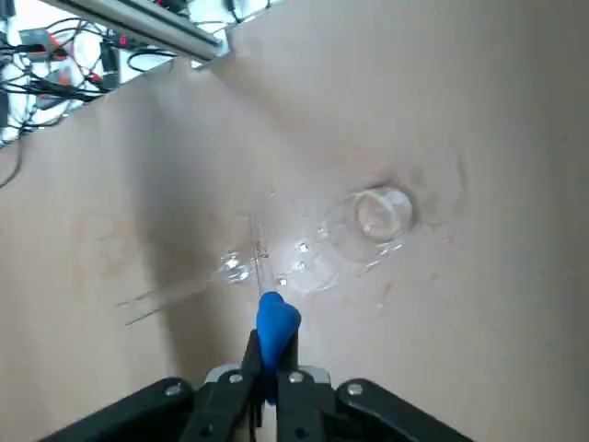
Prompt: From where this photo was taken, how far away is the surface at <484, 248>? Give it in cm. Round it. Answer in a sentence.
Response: The surface at <484, 248> has a depth from the camera of 47 cm.

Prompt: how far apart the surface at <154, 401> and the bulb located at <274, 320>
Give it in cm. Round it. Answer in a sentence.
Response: The bulb located at <274, 320> lies at a distance from the surface at <154, 401> of about 5 cm.

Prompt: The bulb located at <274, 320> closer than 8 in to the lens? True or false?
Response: true

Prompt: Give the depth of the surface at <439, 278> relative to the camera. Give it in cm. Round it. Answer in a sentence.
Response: The distance between the lens and the surface at <439, 278> is 50 cm.

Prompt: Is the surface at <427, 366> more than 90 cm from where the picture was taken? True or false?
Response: false

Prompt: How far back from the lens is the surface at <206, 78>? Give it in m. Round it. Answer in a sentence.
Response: Along the camera's viewing axis, the surface at <206, 78> is 0.63 m out.

